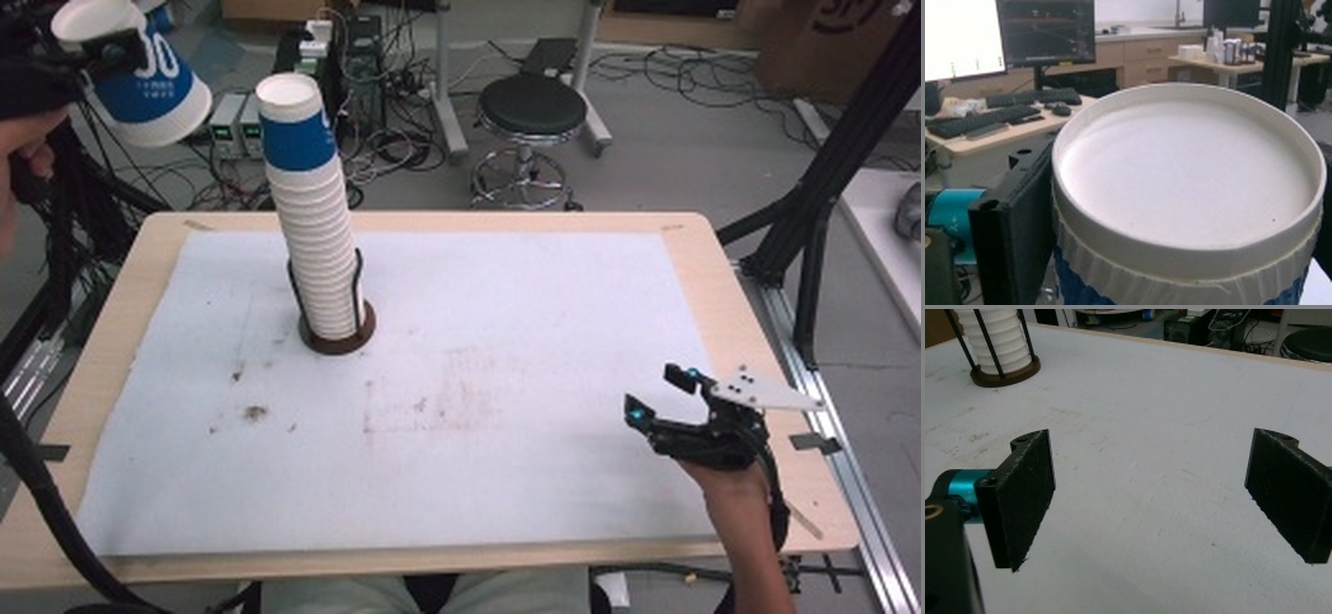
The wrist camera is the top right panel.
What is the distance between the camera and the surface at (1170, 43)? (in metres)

About 3.063 m.

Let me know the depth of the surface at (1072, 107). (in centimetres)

About 177.0 cm.

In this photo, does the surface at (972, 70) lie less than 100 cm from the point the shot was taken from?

No.

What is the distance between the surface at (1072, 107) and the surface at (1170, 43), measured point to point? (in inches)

About 61.6 in.

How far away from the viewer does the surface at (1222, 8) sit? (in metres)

About 2.964 m.

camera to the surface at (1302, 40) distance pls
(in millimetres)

About 1358 mm.

